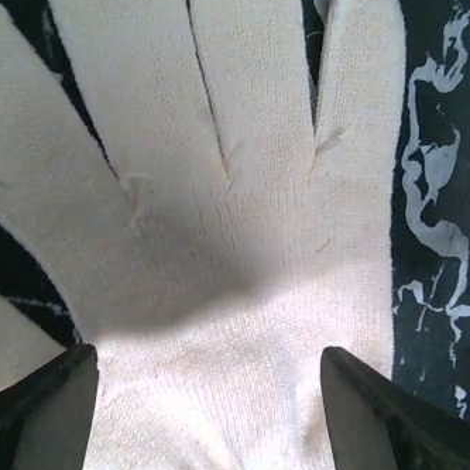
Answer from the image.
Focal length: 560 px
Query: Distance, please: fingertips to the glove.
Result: approximately 29 mm
